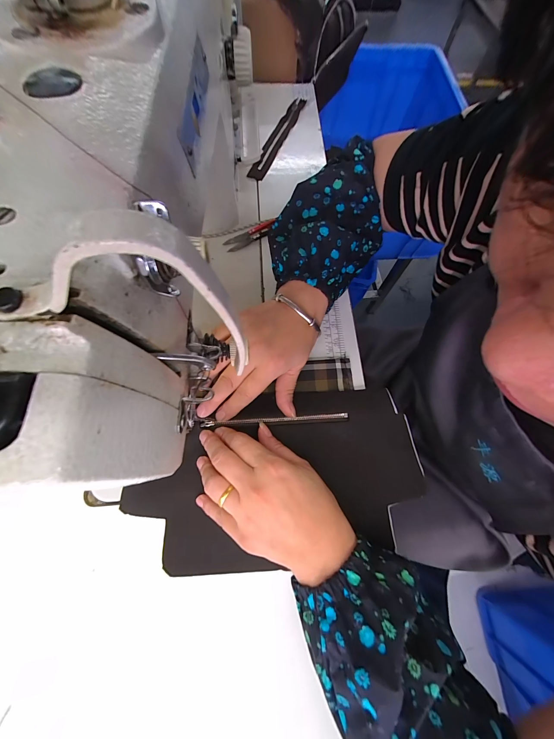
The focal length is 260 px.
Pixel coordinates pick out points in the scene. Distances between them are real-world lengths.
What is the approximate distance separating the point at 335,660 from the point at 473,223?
36.6 cm

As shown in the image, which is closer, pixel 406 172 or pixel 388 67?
pixel 406 172

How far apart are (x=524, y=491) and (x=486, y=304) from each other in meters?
0.162

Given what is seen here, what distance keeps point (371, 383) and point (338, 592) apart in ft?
1.089

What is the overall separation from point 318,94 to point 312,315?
53.9 centimetres

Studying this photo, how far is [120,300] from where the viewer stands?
91 mm

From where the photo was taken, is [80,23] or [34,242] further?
[80,23]

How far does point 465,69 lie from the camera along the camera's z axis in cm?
162.0

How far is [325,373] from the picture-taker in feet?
1.003

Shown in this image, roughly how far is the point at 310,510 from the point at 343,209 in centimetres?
31.7

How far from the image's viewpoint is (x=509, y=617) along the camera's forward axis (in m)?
0.470

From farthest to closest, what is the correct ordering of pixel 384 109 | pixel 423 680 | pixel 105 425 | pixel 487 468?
pixel 384 109 → pixel 487 468 → pixel 423 680 → pixel 105 425

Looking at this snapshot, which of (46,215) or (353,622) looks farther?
(353,622)

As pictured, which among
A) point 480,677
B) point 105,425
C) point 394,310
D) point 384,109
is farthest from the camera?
point 394,310

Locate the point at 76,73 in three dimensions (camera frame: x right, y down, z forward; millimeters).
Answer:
(-83, -122, 109)

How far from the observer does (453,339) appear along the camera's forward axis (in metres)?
0.274

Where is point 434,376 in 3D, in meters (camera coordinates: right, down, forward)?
(0.186, 0.008, 0.311)

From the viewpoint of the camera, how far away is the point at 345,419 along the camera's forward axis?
0.947 feet

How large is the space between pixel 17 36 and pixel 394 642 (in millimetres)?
366

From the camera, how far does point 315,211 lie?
0.309 metres

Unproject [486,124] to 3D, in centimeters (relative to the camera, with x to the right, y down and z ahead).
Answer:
(17.2, -20.2, 21.7)

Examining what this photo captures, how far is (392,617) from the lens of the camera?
17.4cm

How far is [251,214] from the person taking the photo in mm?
385
